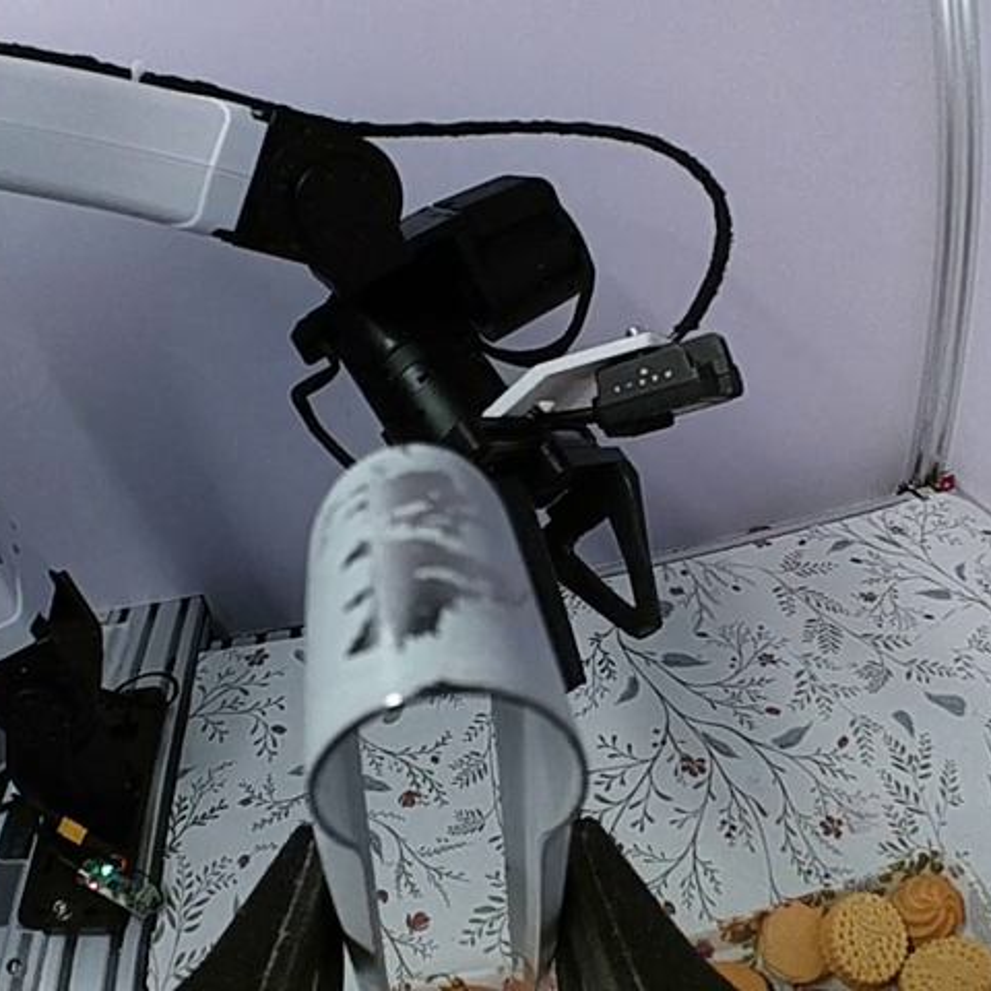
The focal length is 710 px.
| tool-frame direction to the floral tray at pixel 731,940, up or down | down |
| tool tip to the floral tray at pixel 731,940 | 26.8 cm |
